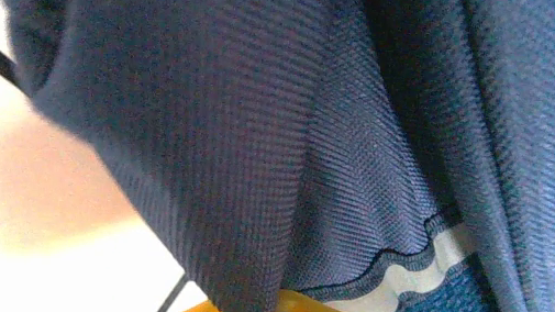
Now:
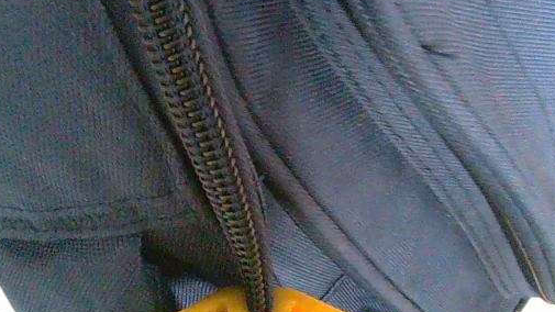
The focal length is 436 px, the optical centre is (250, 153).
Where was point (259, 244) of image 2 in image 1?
moved
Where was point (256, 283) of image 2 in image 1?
moved
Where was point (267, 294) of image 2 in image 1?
on the gripper
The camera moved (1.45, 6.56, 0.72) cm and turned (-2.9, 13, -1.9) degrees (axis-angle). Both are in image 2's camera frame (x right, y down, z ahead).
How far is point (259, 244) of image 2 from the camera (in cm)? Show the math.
In image 1: it moved, so can't triangulate
Estimated depth ≈ 8.3 cm
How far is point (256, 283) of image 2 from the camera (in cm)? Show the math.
In image 1: it moved, so can't triangulate
Estimated depth ≈ 8.2 cm
